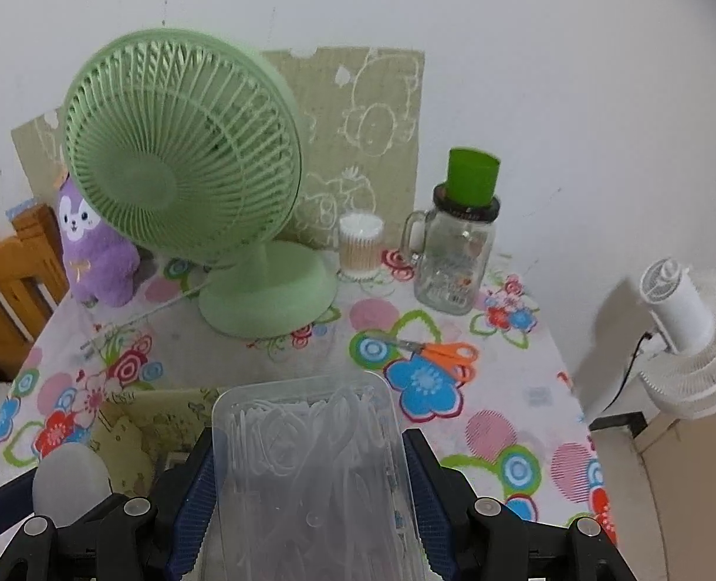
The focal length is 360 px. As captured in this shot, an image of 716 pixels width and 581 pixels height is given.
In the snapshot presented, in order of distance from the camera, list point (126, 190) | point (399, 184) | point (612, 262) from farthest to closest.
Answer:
point (612, 262), point (399, 184), point (126, 190)

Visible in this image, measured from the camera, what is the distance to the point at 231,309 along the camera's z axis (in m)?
0.40

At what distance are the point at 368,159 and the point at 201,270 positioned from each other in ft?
0.91

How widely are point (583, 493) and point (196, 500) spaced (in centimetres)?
34.2

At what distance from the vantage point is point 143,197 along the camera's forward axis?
0.751 ft

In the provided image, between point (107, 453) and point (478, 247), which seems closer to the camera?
point (107, 453)

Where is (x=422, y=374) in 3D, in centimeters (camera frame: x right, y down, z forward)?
(6.7, 8.4, 35.8)

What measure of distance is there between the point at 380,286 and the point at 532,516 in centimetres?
31.8

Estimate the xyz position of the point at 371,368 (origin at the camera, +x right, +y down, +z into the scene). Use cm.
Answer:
(1.4, 7.9, 36.1)

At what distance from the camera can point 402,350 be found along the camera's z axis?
380 millimetres

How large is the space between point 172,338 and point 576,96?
2.042 ft

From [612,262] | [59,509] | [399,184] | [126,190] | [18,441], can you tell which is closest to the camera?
[59,509]

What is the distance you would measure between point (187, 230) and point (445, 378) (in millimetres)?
277

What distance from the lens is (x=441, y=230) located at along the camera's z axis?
36.7 centimetres

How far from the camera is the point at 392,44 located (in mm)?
354

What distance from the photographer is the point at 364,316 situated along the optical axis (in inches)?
16.48

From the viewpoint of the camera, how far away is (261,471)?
9.5cm

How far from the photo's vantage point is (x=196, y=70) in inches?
7.05

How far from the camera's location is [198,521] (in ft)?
0.24

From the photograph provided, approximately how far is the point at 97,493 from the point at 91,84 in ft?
0.87

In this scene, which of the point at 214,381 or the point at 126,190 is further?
the point at 214,381

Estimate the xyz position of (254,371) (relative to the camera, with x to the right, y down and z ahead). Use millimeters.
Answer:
(-106, 82, 353)

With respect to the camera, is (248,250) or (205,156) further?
(248,250)
